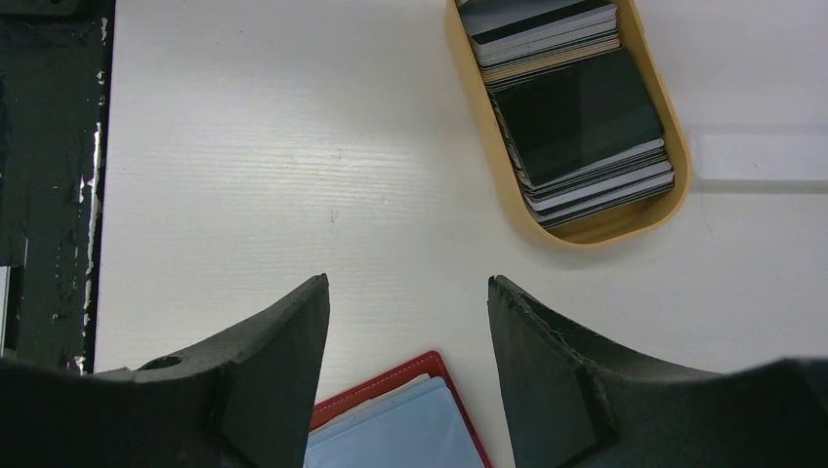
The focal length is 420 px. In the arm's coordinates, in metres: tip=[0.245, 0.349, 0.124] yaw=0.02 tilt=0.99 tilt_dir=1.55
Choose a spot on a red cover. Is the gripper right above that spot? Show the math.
Red cover: at (427, 365)
Spot straight below the gripper: (399, 280)
Gap right in the picture ≈ 0.017 m
Gap up in the picture ≈ -0.051 m
Picture right, in the arm's axes = (cos(yaw), sin(yaw)) = (cos(0.02), sin(0.02)) = (1.000, 0.020)
Picture up, in the arm's axes = (-sin(yaw), cos(yaw)) = (-0.020, 1.000)
Move = gap right × picture right + gap up × picture up = 0.017 × (1.000, 0.020) + (-0.051) × (-0.020, 1.000) = (0.018, -0.051) m
Target = tip + move = (0.245, 0.349) + (0.018, -0.051) = (0.263, 0.298) m
Distance to move = √(0.018² + (-0.051)²) = 0.054 m
Lined up (within 0.02 m)? 0.054 ≥ 0.02, so no
